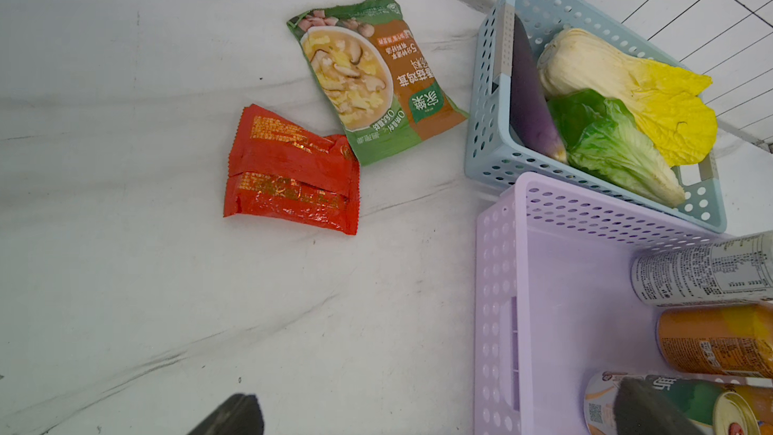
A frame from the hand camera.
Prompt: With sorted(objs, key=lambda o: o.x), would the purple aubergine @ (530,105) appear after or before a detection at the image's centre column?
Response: after

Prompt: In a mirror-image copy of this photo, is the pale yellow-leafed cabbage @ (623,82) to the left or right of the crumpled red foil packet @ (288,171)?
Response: left

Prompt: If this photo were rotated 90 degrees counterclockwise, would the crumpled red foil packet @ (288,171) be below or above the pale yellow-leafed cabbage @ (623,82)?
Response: below

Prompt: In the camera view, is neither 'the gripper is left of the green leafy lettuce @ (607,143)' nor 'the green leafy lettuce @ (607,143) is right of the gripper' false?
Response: yes

